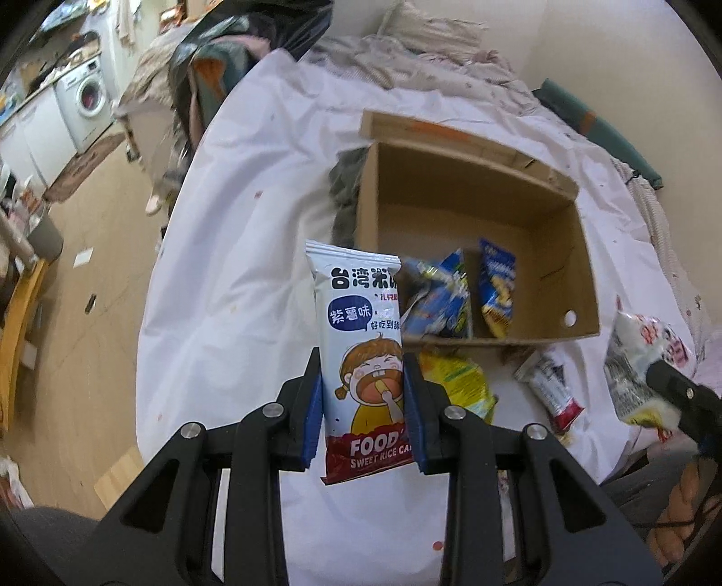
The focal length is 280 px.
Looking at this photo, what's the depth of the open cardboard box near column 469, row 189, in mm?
301 mm
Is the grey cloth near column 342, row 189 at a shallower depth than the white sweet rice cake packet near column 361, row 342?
No
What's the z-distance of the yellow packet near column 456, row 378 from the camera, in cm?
22.6 cm
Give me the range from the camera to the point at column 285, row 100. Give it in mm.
430 mm
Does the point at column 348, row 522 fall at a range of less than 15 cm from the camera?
No
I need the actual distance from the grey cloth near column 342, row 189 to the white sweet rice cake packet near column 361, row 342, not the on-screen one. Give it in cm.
30.6 cm
